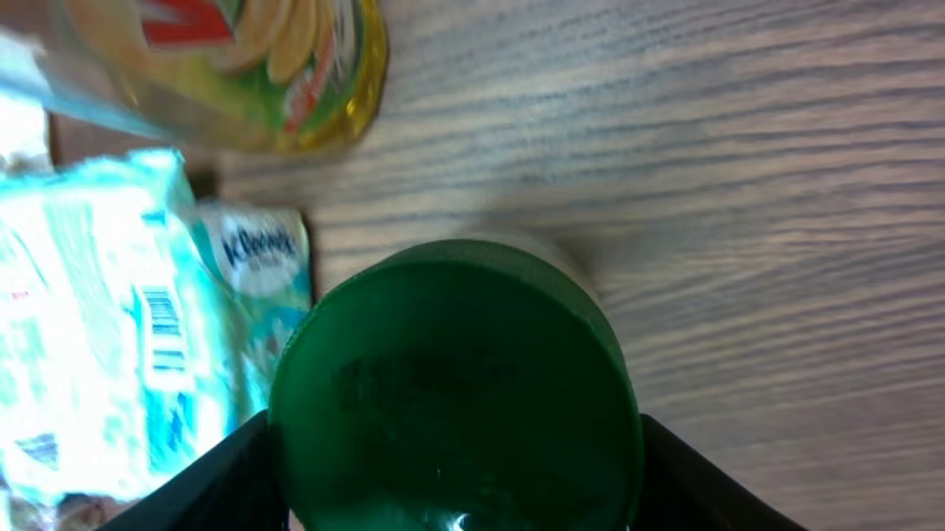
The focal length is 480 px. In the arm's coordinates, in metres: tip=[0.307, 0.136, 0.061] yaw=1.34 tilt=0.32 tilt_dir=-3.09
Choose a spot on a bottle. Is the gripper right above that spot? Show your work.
Bottle: pixel (238, 74)
Spot straight below the gripper: (467, 439)
Gap right in the picture ≈ -0.047 m
Gap up in the picture ≈ 0.071 m
Picture right, in the arm's axes = (cos(yaw), sin(yaw)) = (cos(1.34), sin(1.34)) = (0.229, 0.973)
Picture up, in the arm's axes = (-sin(yaw), cos(yaw)) = (-0.973, 0.229)
Move = gap right × picture right + gap up × picture up = -0.047 × (0.229, 0.973) + 0.071 × (-0.973, 0.229) = (-0.080, -0.029) m
New position = tip + move = (0.307, 0.136) + (-0.080, -0.029) = (0.227, 0.107) m
Distance to move = √((-0.080)² + (-0.029)²) = 0.085 m
Lined up (within 0.02 m)? 0.085 ≥ 0.02, so no
